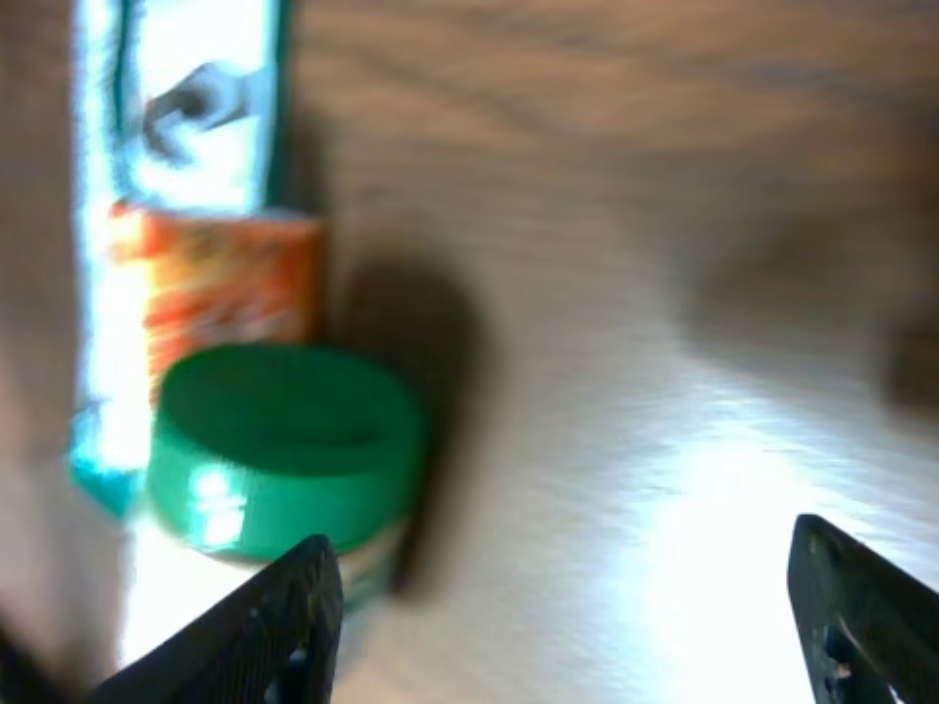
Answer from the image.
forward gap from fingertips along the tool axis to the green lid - 55 mm
